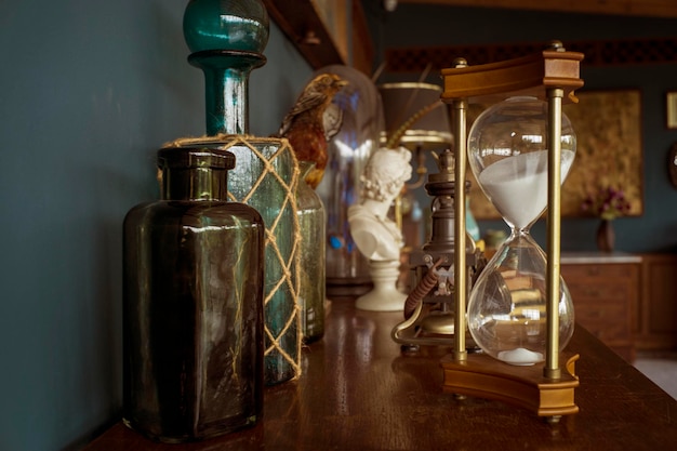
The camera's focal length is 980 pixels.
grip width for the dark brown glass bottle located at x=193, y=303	91mm
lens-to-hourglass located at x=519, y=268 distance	742mm
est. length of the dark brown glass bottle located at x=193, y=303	191mm
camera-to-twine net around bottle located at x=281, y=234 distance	783mm
